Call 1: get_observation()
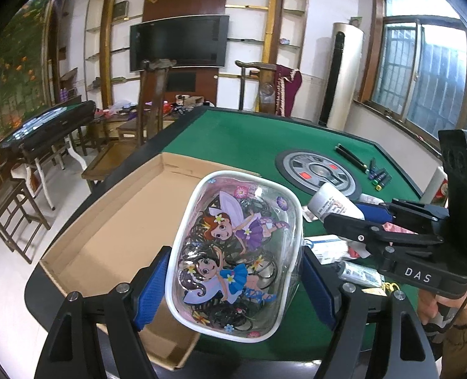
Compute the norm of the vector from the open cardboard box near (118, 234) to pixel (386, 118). About 2.05 meters.
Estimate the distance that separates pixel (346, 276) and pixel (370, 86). roughly 2.32 meters
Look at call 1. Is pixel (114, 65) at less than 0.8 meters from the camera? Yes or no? No
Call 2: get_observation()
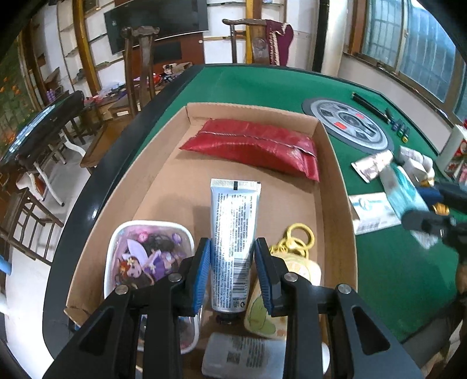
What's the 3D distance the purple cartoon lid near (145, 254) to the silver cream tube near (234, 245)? roughly 0.06 meters
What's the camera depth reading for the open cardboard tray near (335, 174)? Looks like 0.16 meters.
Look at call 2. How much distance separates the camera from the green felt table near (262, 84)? Estimated at 0.41 meters.
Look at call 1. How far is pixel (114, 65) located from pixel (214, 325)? Approximately 3.06 meters.
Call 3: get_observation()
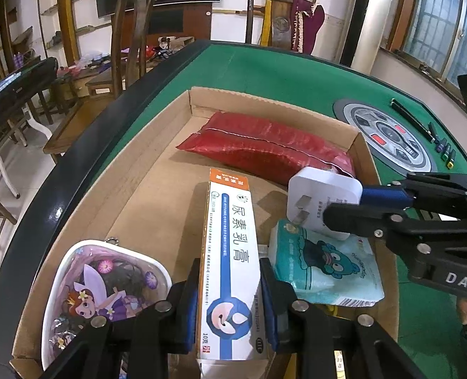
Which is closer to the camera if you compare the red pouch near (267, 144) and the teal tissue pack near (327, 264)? The teal tissue pack is the nearer one.
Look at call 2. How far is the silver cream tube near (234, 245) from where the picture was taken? Roughly 0.11 meters from the viewpoint.
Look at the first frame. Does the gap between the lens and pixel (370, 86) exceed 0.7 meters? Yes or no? Yes
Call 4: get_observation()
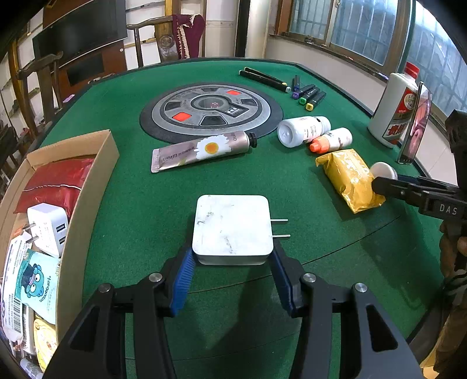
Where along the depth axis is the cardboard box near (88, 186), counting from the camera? Approximately 0.11 meters.
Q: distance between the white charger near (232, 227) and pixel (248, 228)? 0.01 meters or so.
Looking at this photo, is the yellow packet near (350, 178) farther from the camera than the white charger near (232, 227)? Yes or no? Yes
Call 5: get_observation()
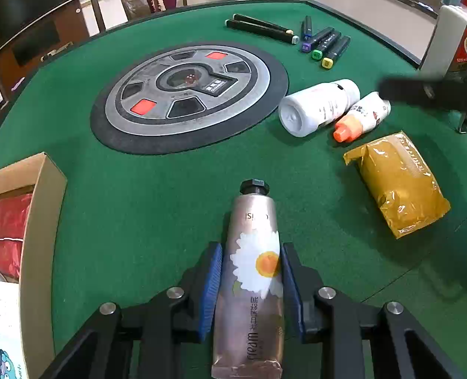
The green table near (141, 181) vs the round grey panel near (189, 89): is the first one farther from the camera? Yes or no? No
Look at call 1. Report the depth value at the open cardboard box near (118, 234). Somewhere near 0.23 meters.
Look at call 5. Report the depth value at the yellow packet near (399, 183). The depth is 0.12 meters.
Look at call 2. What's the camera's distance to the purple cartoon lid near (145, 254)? It's roughly 0.11 meters from the lens.
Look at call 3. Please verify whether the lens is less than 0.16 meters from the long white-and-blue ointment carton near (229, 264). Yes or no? Yes
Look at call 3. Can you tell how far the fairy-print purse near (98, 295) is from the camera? Roughly 0.08 meters.
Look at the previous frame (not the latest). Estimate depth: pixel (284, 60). 1.44 meters or so.
